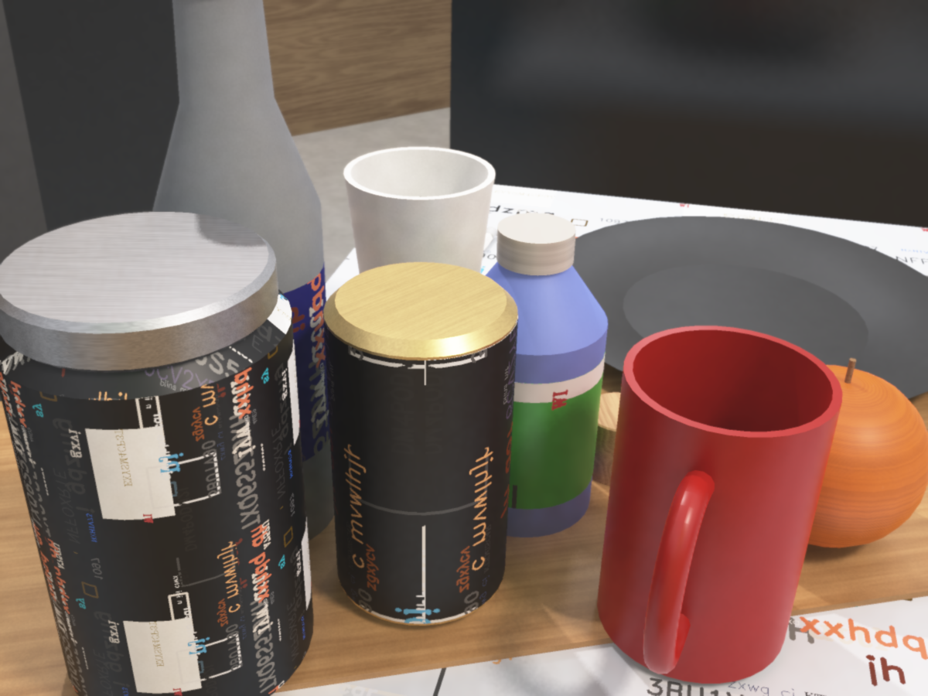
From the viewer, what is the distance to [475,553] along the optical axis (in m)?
0.367

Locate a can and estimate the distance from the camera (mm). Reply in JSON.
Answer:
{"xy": [421, 438], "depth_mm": 334}

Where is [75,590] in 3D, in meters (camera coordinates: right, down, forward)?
(-0.117, 0.073, 0.307)

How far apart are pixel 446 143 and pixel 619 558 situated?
9.237 feet

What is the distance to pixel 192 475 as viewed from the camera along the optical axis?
0.286 metres

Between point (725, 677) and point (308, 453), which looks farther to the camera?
point (308, 453)

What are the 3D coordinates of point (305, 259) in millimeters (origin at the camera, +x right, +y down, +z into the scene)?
(-57, -32, 365)

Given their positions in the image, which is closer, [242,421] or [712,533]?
[242,421]

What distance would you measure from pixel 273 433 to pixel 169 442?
3.5 centimetres

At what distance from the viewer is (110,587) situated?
0.300 meters

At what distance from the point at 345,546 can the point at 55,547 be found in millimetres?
107

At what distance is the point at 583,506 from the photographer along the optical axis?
0.435m

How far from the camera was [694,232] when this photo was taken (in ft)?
2.225

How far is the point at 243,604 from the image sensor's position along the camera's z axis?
0.317m

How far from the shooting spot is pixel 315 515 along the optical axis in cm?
41.9

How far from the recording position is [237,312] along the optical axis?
27.9cm

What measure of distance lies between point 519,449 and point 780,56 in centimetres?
59.8

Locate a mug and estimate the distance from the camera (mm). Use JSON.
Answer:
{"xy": [735, 487], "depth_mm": 317}

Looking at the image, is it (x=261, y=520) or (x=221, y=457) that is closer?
(x=221, y=457)
